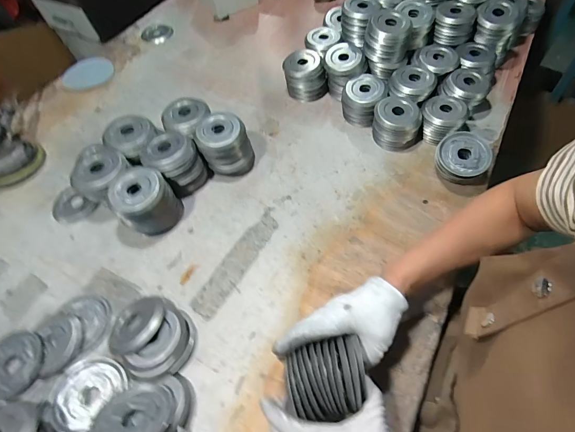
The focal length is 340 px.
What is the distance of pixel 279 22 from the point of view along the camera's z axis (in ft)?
3.25

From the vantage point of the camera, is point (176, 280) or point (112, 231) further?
point (112, 231)

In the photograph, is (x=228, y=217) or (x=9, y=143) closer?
(x=228, y=217)

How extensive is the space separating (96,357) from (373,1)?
82.4 centimetres

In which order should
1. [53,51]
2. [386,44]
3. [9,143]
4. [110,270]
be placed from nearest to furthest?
[110,270] < [386,44] < [9,143] < [53,51]

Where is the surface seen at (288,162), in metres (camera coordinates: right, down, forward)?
(0.007, -0.104, 0.651)

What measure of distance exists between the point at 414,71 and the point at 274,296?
20.27 inches

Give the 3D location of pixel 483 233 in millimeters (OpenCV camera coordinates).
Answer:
(250, 22, 399)

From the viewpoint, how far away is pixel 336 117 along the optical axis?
0.71 m

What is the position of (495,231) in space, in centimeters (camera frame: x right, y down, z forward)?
(26.5, 1.9, 39.6)

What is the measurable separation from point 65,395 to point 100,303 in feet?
0.40

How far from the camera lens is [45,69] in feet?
6.06

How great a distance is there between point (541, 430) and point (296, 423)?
21.9 centimetres

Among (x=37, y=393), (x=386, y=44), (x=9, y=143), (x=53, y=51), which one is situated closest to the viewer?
(x=37, y=393)

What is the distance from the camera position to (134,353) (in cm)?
47.8

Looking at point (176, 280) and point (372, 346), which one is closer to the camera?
point (372, 346)

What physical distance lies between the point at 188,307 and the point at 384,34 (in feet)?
1.99

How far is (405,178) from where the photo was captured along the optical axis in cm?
60.4

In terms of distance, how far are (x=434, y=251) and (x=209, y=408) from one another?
34.7cm

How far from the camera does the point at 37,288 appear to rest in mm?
587

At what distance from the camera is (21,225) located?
0.66 m

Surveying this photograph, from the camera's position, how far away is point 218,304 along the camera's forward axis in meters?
0.52

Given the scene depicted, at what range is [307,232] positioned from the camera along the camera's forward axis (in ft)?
1.84
